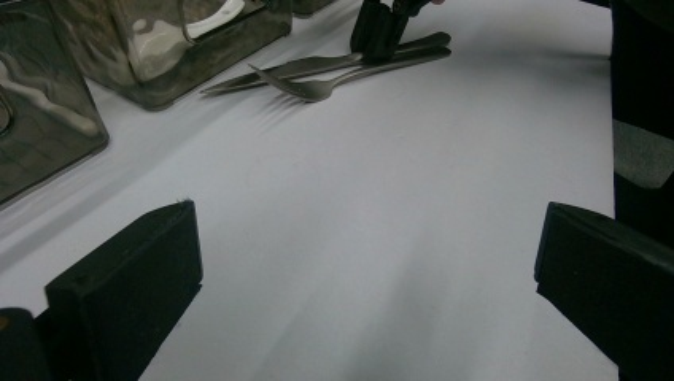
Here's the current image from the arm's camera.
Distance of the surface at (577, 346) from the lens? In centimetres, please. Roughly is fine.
Estimated at 15cm.
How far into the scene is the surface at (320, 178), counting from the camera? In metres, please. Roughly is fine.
That's 0.19m.
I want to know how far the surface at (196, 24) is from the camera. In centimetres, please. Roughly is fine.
20cm.
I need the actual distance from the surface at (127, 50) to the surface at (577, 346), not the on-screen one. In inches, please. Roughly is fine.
Just about 10in.
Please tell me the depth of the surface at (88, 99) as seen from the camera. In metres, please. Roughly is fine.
Somewhere near 0.17m.
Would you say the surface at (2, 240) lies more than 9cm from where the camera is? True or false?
True.
